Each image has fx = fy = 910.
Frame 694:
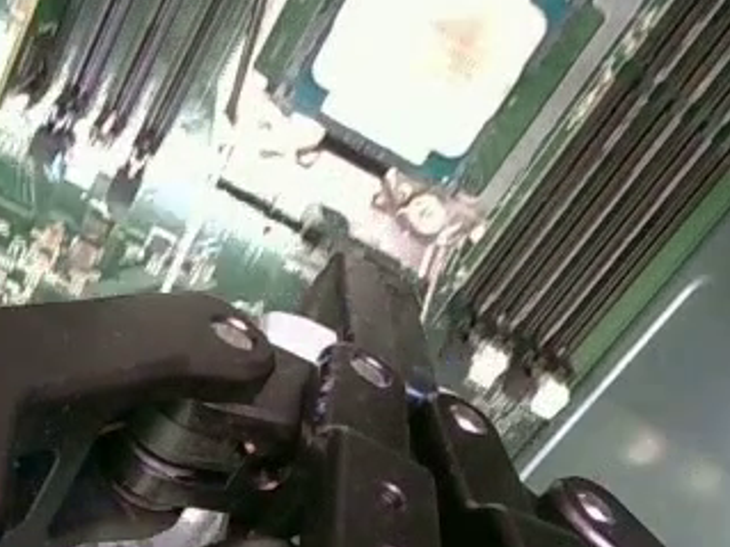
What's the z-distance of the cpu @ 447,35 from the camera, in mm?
217

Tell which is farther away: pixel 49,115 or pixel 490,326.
pixel 490,326

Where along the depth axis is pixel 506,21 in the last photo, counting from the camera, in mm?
216

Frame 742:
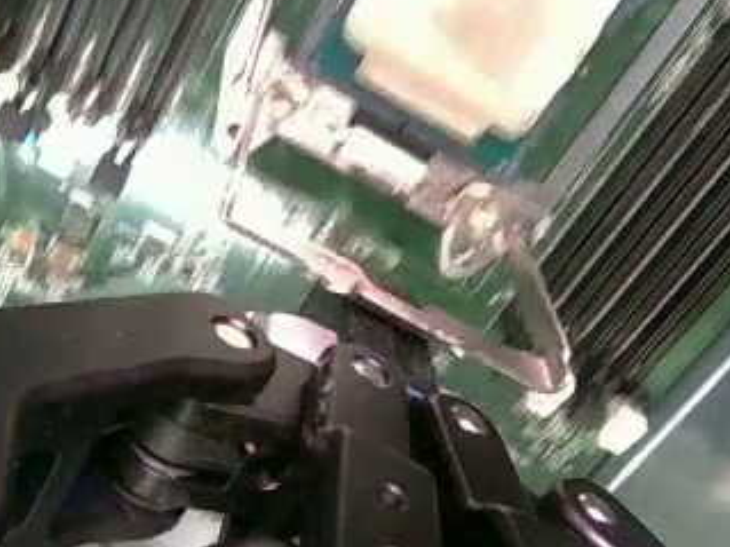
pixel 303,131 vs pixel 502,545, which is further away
pixel 303,131

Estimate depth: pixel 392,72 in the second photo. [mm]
183

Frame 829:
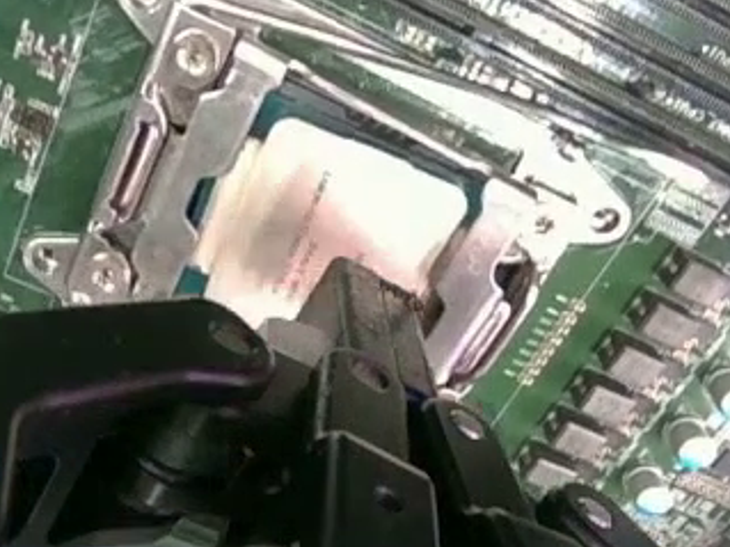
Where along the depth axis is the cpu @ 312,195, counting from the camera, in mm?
169

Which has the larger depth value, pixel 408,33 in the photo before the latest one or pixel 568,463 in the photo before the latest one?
pixel 568,463 in the photo before the latest one

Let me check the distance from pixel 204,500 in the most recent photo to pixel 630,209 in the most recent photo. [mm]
108

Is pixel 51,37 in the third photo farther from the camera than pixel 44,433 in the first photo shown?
Yes

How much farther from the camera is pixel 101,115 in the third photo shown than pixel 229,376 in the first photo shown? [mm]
58

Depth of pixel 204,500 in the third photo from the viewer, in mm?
111

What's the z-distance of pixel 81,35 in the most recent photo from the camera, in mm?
163

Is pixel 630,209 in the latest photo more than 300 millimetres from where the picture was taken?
No

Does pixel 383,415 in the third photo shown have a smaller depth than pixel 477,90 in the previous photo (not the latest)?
Yes

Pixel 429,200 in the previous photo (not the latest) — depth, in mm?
197

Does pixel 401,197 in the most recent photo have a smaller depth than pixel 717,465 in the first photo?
Yes

